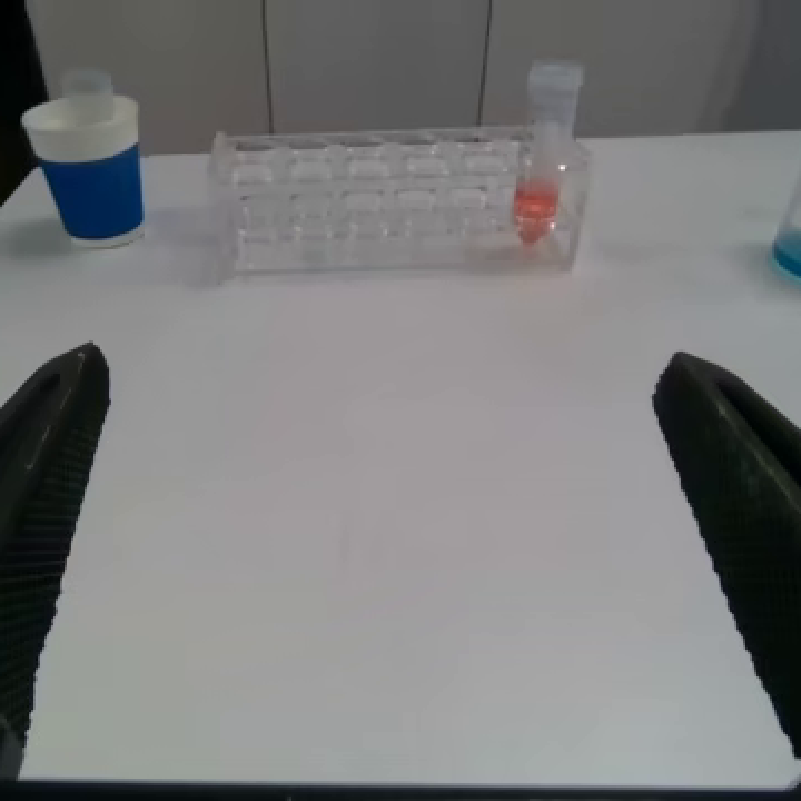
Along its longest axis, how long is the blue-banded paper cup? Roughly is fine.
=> That's around 11 cm.
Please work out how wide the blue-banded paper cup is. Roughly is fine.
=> 6 cm or so.
